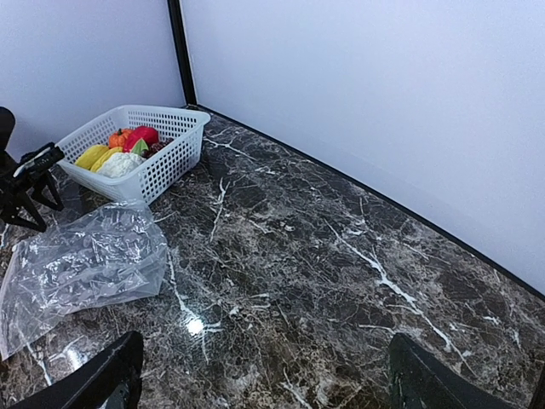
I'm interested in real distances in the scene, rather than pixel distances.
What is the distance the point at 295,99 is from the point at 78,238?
508 mm

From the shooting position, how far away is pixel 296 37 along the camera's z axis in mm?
507

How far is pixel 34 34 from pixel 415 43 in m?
0.906

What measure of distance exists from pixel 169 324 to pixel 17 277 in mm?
324

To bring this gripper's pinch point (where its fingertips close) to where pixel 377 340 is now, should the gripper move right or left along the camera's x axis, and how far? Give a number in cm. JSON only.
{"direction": "right", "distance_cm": 13.6}

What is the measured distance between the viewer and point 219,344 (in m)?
0.323

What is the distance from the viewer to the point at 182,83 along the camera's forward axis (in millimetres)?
934

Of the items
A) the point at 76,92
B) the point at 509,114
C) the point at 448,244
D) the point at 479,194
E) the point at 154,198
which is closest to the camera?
the point at 509,114

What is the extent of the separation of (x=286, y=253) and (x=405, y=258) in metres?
0.181

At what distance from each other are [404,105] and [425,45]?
0.105 m

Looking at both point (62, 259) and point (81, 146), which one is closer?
point (62, 259)

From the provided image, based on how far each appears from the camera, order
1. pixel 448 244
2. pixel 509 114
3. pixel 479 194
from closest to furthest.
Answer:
pixel 509 114, pixel 479 194, pixel 448 244

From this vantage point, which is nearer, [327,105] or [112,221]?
[112,221]

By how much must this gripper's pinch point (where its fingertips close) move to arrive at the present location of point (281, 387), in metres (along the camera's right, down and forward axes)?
(0.018, 0.148, 0.185)

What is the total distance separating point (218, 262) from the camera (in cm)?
42.2

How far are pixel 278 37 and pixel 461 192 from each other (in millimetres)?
461

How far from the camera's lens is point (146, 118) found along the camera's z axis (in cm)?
67.0

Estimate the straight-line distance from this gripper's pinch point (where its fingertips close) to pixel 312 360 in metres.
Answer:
0.249

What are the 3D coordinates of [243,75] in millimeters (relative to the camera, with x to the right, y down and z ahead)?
(-52, -329, 692)

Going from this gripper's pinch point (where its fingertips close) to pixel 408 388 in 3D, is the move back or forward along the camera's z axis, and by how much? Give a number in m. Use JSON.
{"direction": "back", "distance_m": 0.017}

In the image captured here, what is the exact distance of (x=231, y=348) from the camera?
31.9 centimetres

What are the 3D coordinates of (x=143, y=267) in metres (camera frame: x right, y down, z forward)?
(-0.164, 0.084, 0.367)

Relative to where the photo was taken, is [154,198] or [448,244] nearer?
[448,244]

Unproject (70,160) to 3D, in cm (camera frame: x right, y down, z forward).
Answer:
(-47.9, -10.9, 60.5)

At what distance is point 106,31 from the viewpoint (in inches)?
26.53

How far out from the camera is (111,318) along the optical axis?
35.1cm

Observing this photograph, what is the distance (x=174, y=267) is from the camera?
41.6cm
